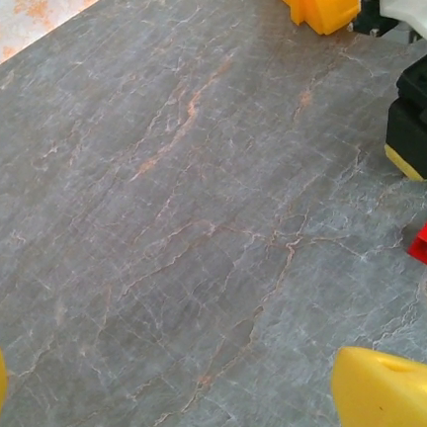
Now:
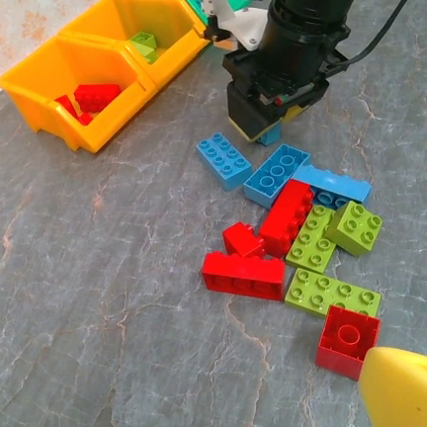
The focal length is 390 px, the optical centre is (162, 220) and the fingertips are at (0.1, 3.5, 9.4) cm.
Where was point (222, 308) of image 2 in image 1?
[416, 281]
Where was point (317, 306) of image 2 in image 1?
out of view
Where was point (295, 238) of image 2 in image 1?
out of view
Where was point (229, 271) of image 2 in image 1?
out of view
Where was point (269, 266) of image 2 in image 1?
out of view
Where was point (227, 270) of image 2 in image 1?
out of view
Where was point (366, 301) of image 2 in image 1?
out of view
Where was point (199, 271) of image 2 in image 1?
[403, 227]
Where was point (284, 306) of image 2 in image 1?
out of view
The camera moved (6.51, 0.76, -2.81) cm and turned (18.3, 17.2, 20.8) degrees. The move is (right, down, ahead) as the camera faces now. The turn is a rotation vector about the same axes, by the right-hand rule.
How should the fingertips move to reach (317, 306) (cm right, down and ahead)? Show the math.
Same point in image 1: out of view, so can't triangulate
Depth ~ 29.6 cm
Right of the camera ~ 11.9 cm
Down from the camera ~ 6.6 cm
From the fingertips = (right, down, depth) - fingertips = (11.9, 6.6, 29.6) - (0.1, 3.5, 9.4) = (11.8, 3.1, 20.2) cm
Is that point where the fingertips would close? no
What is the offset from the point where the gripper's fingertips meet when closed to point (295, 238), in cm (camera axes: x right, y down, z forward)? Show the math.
Same point in image 1: out of view, so can't triangulate
Depth ~ 33.6 cm
Right of the camera = (x - centre x) * depth / focal length = (295 - 162) * 33.6 / 390 = 11.5 cm
Down from the camera = (y - centre y) * depth / focal length = (238 - 220) * 33.6 / 390 = 1.6 cm
From the fingertips = (right, down, depth) - fingertips = (11.5, 1.6, 33.6) - (0.1, 3.5, 9.4) = (11.4, -1.9, 24.2) cm
Is that point where the fingertips would close? no
